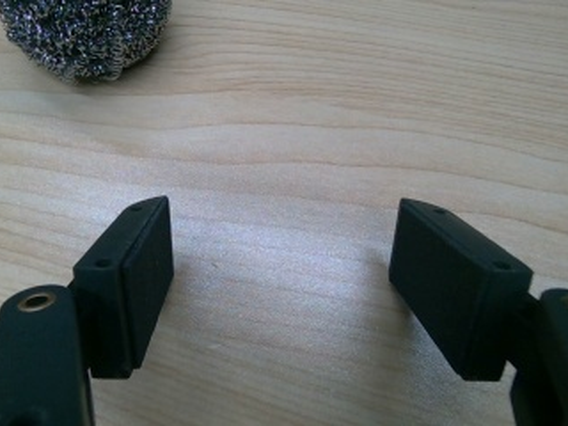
- For this image, is the point at 165,220 less than 3.6 centimetres away from the camera?
- No
- Which of the point at 139,382 and the point at 180,208 is at the front, depth-wise? Answer in a sentence.
- That would be the point at 139,382.
- What depth does the camera see the point at 387,323 at? Answer in a sentence.
- It's roughly 10.6 centimetres from the lens.
- How do the point at 512,25 and the point at 103,339 compare, which is closer to the camera? Tell me briefly.
- Should be the point at 103,339.
- Depth reading at the point at 235,409? Tell me briefly.
- Roughly 9.3 centimetres from the viewpoint.
- Estimate, in the real 3D scene, the distance from the point at 512,25 to the point at 387,323. Tell me briefly.
- approx 14.4 centimetres
